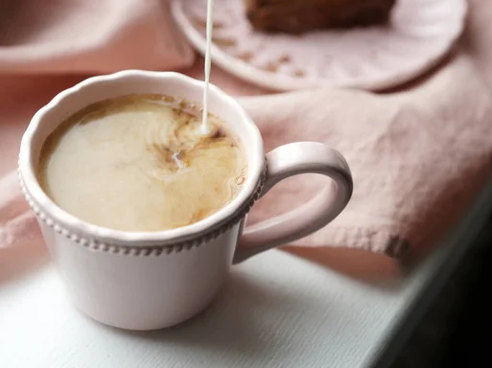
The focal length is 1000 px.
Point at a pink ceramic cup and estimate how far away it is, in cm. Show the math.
Location: (180, 251)
Edges: (45, 240), (350, 176)
Span in pixels = √((350 - 45)² + (240 - 176)²) = 312 px
Real span ≈ 11.4 cm
Distance from the camera = focal length · real span / span in pixels = 1000 · 11.4 / 312 = 36.5 cm
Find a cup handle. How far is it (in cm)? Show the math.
Location: (307, 211)
Edges: (236, 263), (336, 150)
Span in pixels = √((336 - 236)² + (263 - 150)²) = 151 px
Real span ≈ 5.7 cm
Distance from the camera = focal length · real span / span in pixels = 1000 · 5.7 / 151 = 37.7 cm
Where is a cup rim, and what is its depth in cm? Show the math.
Location: (141, 237)
Edges: (20, 179), (264, 166)
Span in pixels = √((264 - 20)² + (179 - 166)²) = 244 px
Real span ≈ 8.5 cm
Distance from the camera = focal length · real span / span in pixels = 1000 · 8.5 / 244 = 34.8 cm
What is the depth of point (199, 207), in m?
0.36
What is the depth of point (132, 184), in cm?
36.7
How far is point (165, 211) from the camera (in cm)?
36.0
